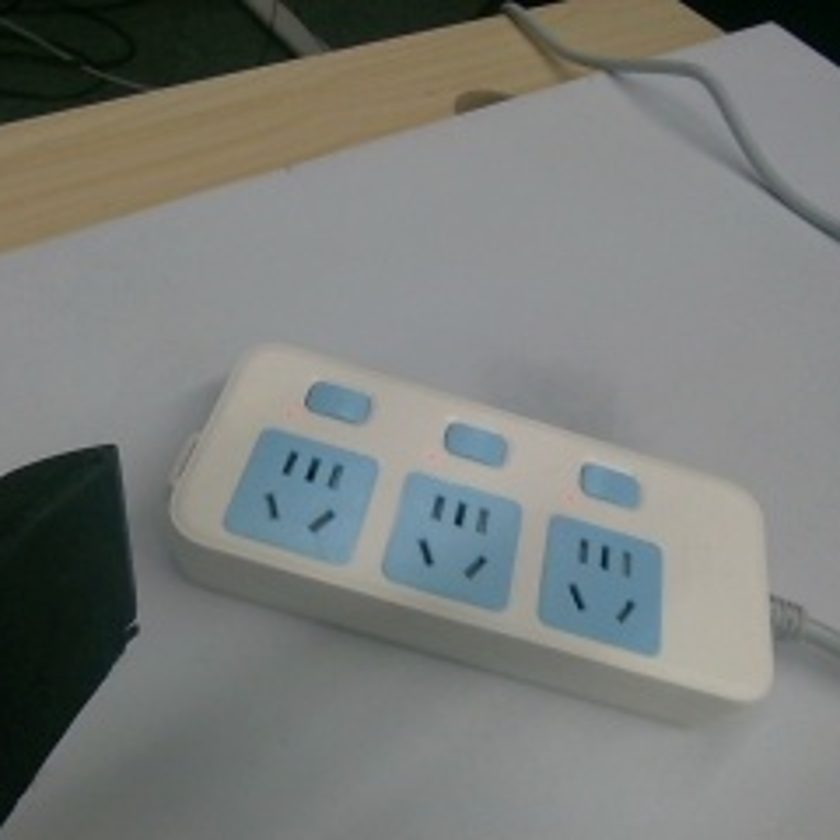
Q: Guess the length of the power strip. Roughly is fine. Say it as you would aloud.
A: Seventeen centimetres
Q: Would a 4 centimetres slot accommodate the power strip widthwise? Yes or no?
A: No
